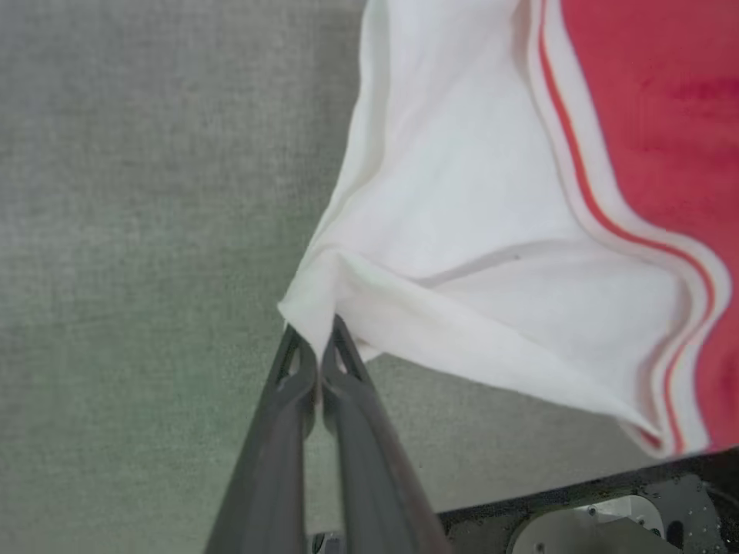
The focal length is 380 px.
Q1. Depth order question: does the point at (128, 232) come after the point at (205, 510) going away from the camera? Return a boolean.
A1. False

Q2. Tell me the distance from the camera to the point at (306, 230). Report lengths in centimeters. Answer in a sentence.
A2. From the look of it, the point at (306, 230) is 11.3 centimetres from the camera.

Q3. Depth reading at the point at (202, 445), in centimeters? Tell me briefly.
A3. The point at (202, 445) sits 12.1 centimetres from the camera.

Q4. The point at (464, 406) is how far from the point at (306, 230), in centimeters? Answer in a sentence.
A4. The point at (306, 230) and the point at (464, 406) sit about 8.9 centimetres from each other.

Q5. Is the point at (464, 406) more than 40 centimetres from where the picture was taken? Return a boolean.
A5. False

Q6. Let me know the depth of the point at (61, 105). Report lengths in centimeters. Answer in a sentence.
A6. From the look of it, the point at (61, 105) is 9.5 centimetres from the camera.

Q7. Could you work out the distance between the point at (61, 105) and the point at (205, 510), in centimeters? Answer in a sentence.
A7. A straight line from the point at (61, 105) to the point at (205, 510) would be 13.9 centimetres long.

